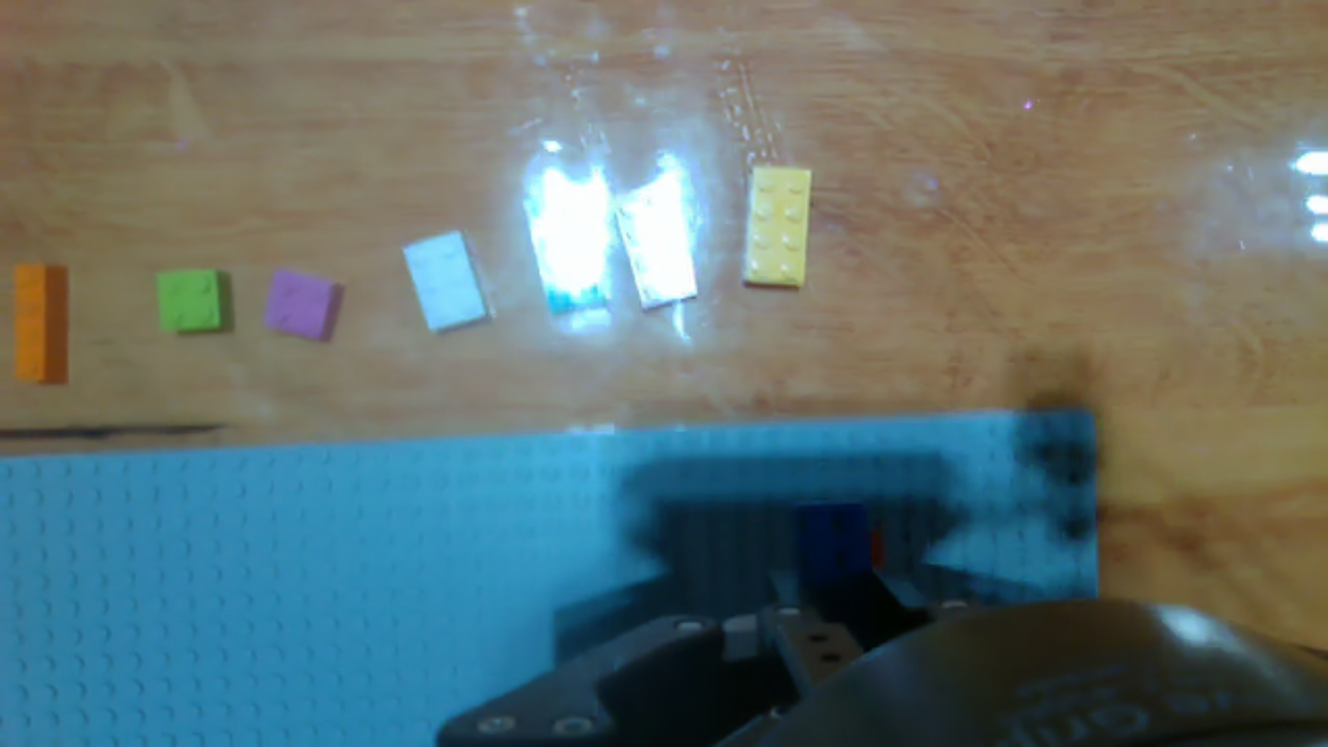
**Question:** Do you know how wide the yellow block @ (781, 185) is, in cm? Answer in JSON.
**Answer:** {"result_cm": 1.6}

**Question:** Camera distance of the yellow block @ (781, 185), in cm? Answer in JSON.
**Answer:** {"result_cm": 26.1}

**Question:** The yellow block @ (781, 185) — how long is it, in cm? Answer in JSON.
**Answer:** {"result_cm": 3.2}

